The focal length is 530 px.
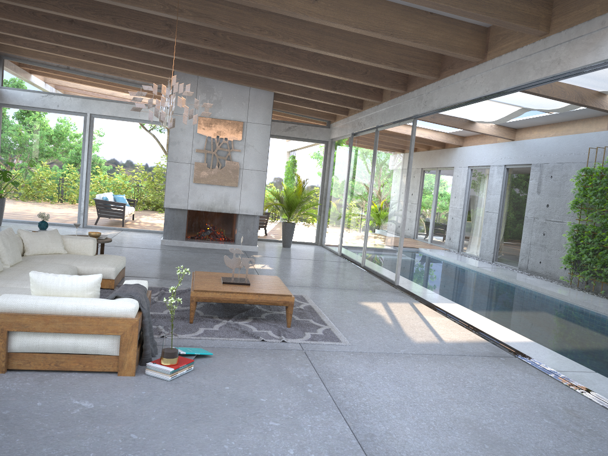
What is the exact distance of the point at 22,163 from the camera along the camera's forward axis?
12135 mm

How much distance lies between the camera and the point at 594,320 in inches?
302

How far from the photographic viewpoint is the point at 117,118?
1240 cm

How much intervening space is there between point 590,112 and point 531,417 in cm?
826

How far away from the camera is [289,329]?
211 inches

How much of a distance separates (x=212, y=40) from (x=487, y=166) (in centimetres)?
890

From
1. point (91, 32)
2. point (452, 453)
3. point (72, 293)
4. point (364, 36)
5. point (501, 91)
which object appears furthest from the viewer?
point (91, 32)

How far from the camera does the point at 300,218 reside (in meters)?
12.3

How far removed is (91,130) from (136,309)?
383 inches

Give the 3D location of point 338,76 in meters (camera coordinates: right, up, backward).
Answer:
(0.54, 2.36, -8.23)

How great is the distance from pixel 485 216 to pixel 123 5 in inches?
412

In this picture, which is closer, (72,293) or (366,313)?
(72,293)

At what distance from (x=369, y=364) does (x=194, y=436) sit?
1.95 meters

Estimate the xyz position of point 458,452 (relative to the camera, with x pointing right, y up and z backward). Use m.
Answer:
(0.91, -1.32, -3.10)

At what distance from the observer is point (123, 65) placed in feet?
35.4

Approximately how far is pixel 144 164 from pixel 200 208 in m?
2.68

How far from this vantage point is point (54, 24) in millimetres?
8425

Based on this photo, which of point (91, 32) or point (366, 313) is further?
point (91, 32)

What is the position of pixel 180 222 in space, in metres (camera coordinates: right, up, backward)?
(-2.58, 0.12, -10.97)

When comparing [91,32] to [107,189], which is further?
[107,189]

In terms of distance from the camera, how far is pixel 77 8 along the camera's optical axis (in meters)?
7.40

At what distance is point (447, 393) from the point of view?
13.2ft

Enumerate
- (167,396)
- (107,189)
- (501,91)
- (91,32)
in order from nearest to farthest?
(167,396)
(501,91)
(91,32)
(107,189)
